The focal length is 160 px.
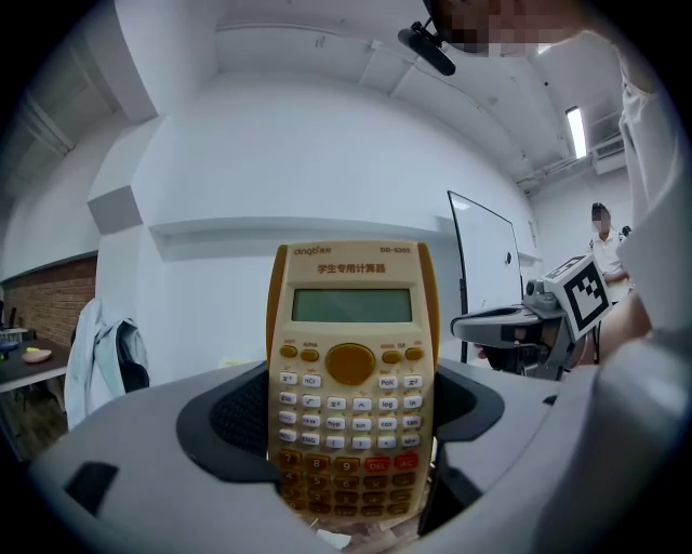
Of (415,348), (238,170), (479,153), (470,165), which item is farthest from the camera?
(479,153)

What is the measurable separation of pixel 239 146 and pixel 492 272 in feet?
5.867

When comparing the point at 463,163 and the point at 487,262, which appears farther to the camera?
the point at 463,163

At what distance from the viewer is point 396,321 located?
0.265 ft

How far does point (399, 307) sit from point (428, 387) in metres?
0.046

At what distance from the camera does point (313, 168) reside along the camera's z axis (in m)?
0.759

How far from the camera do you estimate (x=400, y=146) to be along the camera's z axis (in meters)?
1.011

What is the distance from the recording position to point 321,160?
78.1 centimetres

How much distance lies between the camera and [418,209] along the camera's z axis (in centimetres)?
95.8

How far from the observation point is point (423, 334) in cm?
7.7

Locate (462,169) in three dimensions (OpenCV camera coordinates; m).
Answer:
(1.190, -1.101, 1.291)

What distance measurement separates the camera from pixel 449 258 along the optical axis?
47.93 inches

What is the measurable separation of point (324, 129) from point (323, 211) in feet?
2.046

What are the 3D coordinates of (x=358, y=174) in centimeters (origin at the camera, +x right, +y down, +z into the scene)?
(6.8, -58.0, 84.3)

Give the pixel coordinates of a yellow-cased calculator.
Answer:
(353, 391)

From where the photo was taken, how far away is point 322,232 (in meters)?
0.899

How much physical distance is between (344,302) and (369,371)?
0.125 feet

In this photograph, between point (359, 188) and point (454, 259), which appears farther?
point (454, 259)
